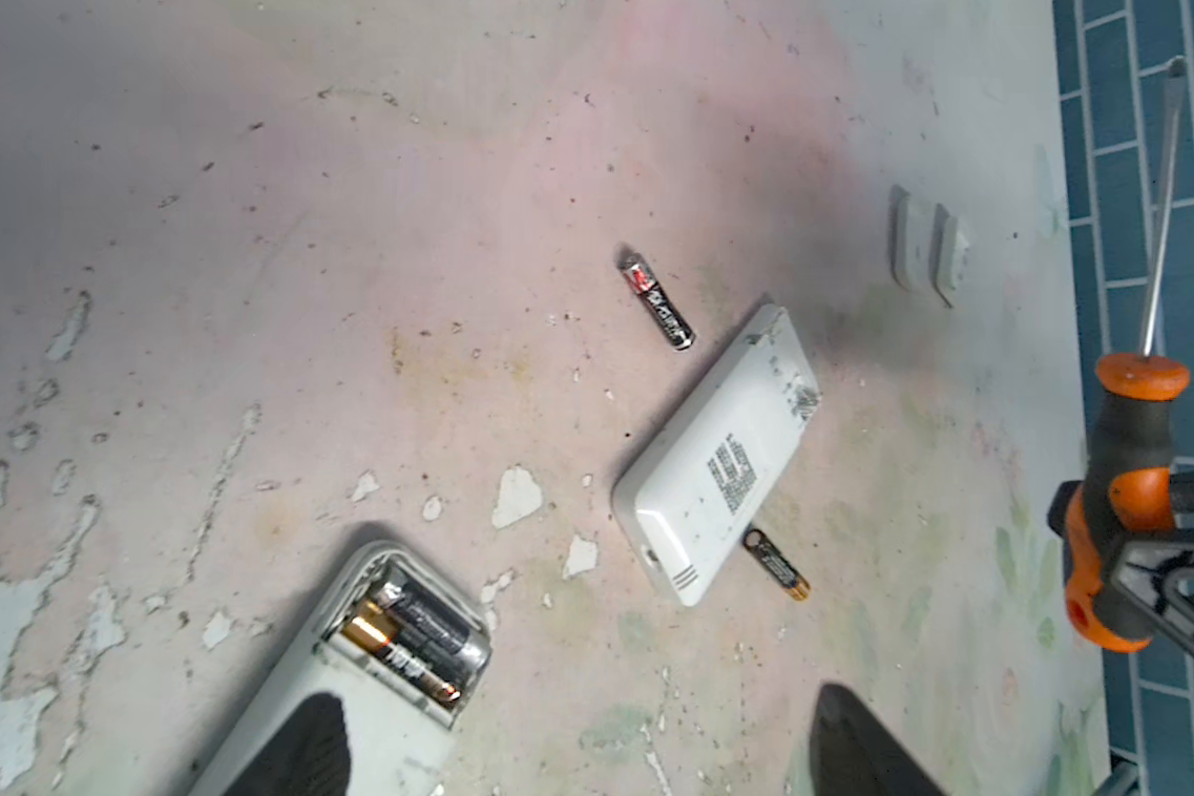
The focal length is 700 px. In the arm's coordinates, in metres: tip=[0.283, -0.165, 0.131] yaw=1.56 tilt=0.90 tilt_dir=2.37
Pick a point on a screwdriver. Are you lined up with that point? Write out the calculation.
Screwdriver: at (1119, 500)
Where the gripper would land if lowered straight down: (259, 574)
Error right in the image ≈ 0.184 m
Error up in the image ≈ 0.014 m
Image right, in the arm's axes = (cos(yaw), sin(yaw)) = (cos(1.56), sin(1.56)) = (0.011, 1.000)
Image up, in the arm's axes = (-sin(yaw), cos(yaw)) = (-1.000, 0.011)
Move = error right × image right + error up × image up = 0.184 × (0.011, 1.000) + 0.014 × (-1.000, 0.011) = (-0.012, 0.184) m
Target = tip + move = (0.283, -0.165) + (-0.012, 0.184) = (0.271, 0.019) m
Distance to move = √((-0.012)² + 0.184²) = 0.184 m
Lined up (within 0.02 m)? 0.184 ≥ 0.02, so no
